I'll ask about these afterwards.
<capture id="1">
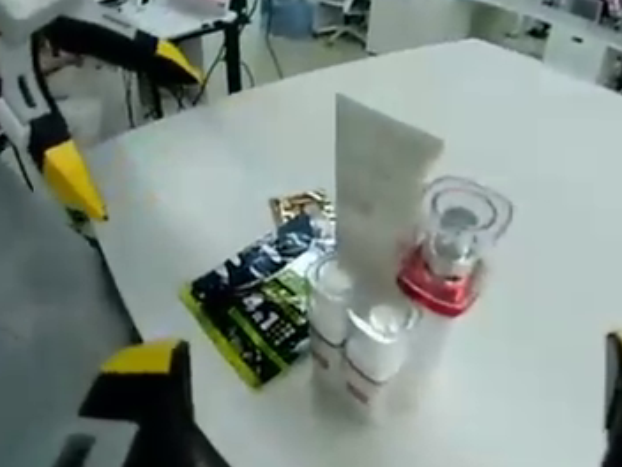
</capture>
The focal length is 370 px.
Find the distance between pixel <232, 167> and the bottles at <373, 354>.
344 millimeters

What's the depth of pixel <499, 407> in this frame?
223 millimeters

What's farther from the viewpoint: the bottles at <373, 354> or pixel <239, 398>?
Pixel <239, 398>

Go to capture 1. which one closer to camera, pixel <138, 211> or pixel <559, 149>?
Pixel <138, 211>

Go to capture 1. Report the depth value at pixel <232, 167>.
454 millimeters

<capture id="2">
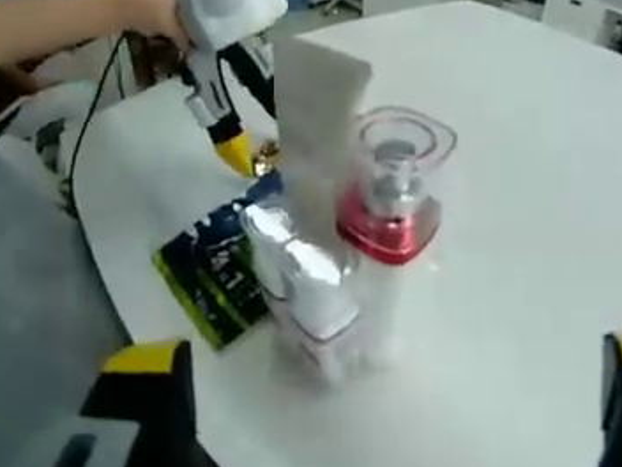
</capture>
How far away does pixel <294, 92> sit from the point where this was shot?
155 millimeters

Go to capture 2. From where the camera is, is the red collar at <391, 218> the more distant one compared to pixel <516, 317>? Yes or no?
No

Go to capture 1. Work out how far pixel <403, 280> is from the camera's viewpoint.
165 millimeters

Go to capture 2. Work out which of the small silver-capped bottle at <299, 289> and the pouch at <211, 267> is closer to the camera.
The small silver-capped bottle

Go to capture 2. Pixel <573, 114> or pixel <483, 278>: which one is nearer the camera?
Pixel <483, 278>

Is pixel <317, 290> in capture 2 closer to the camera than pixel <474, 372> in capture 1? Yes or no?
Yes

